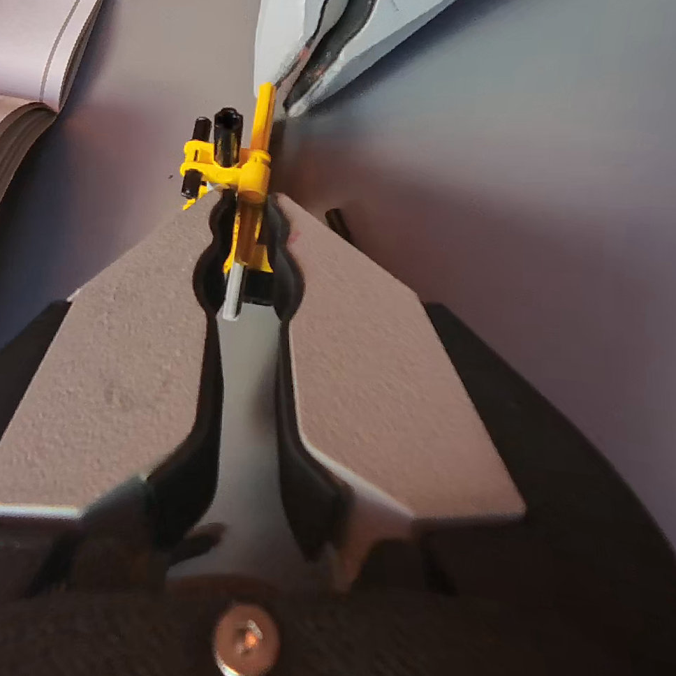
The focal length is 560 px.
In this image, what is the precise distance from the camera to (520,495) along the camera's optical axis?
0.243 feet

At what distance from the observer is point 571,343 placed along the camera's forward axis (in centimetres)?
18.6

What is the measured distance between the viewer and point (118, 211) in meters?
0.161

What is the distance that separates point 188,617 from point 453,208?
0.158 m

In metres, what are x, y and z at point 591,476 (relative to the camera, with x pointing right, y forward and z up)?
(0.029, 0.077, -0.015)

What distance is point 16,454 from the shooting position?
6.8 cm

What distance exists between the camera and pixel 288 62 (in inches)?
6.20

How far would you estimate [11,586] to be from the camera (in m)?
0.058

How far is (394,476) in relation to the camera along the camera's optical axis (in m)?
0.073

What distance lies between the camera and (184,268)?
3.90 inches

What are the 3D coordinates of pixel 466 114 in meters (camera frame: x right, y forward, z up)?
(0.044, 0.198, 0.081)

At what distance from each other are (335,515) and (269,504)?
0.084 m

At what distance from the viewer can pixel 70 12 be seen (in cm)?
16.6

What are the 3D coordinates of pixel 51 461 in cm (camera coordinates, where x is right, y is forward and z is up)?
(-3.6, 6.8, -1.5)
